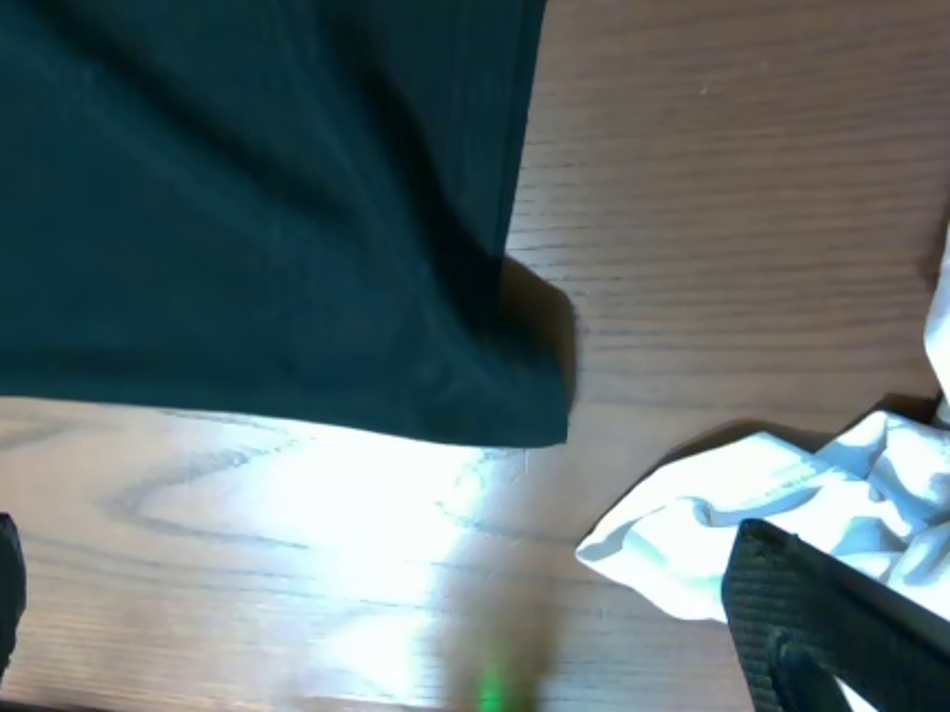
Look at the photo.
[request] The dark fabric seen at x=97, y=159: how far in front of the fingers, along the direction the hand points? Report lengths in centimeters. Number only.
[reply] 17.2
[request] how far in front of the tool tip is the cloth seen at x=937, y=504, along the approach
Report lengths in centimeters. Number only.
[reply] 11.0
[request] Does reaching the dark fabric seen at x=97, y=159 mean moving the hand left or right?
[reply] left
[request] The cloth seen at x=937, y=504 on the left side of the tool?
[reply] No.
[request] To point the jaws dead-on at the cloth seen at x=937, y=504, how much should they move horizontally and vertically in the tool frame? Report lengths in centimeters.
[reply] right: 18.1 and down: 7.9
